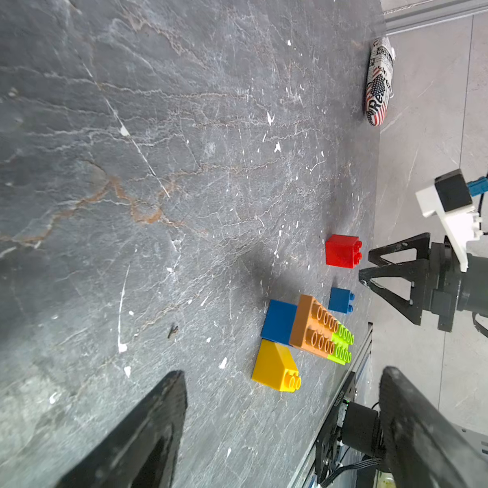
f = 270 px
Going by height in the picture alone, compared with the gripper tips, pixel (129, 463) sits lower.
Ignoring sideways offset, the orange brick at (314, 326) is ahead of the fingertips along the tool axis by 0.09 m.
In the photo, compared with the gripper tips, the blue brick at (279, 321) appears higher.
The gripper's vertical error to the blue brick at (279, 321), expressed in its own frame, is 0.08 m down.
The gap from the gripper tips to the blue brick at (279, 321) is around 0.15 m.
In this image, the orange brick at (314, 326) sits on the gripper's right.
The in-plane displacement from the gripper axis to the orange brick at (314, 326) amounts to 0.03 m right and 0.07 m down.
